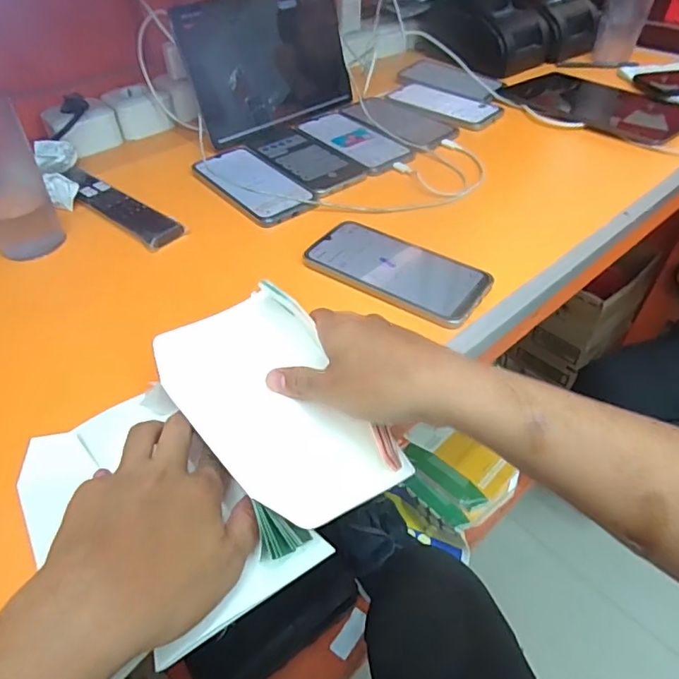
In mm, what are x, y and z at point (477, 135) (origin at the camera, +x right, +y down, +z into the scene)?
(190, -281, 705)

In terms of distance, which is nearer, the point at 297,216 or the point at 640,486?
the point at 640,486

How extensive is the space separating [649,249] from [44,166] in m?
1.103

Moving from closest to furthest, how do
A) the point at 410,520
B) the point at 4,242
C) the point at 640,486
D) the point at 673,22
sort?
the point at 640,486 < the point at 4,242 < the point at 410,520 < the point at 673,22

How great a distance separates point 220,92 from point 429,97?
321 mm

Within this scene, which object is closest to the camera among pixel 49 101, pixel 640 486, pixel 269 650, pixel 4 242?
pixel 640 486

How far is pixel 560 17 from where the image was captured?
2.895ft

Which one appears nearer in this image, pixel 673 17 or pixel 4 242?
pixel 4 242

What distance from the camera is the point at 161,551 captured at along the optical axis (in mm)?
239

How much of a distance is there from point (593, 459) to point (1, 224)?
21.72 inches

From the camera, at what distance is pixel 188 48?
2.076 feet

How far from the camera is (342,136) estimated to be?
698 mm

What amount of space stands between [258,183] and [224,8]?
24.2 centimetres

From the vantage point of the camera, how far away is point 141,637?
0.219m

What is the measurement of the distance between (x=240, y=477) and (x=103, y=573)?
8.8cm

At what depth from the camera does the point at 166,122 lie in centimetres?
74.1

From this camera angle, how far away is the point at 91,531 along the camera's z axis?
237 mm

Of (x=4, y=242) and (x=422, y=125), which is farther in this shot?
(x=422, y=125)

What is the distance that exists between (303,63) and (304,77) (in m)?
0.019

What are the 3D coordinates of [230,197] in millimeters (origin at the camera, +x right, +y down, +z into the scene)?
(-126, -163, 592)

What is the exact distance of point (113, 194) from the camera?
1.964ft

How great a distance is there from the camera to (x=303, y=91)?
0.745m

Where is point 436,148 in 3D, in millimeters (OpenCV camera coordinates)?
(128, -251, 674)
